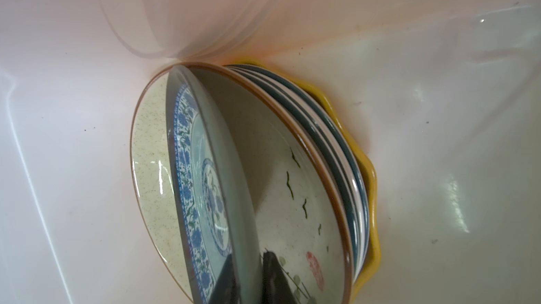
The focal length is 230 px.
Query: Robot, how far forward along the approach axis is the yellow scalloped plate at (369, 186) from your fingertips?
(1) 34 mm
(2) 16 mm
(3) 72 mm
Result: 1
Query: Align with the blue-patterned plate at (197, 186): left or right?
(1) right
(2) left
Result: 2
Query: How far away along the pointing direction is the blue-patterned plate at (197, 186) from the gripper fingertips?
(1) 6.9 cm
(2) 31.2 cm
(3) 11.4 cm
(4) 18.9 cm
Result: 1
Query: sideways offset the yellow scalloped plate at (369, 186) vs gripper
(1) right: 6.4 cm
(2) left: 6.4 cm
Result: 1
